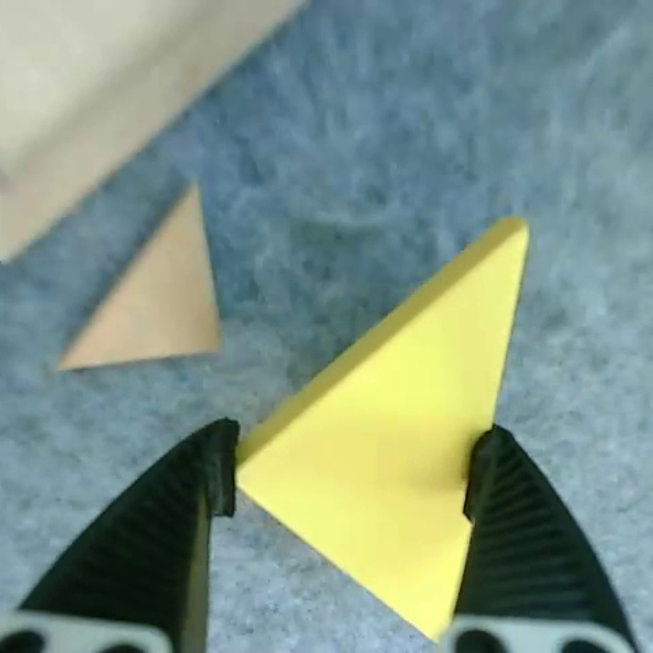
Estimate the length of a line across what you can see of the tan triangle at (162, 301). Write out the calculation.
True size ≈ 2.4 cm
Edge pixels: (124, 274), (220, 344)
Size in pixels = √((220 - 124)² + (344 - 274)²) = 119 px
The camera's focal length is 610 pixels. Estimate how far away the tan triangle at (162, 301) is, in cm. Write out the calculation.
Depth = focal length · true size / size in pixels = 610 · 2.4 / 119 = 12.3 cm
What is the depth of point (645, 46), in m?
0.12
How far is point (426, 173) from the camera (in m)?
0.12
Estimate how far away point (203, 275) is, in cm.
12.2
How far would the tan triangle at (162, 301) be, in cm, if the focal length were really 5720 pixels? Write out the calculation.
Depth = focal length · true size / size in pixels = 5720 · 2.4 / 119 = 115.4 cm
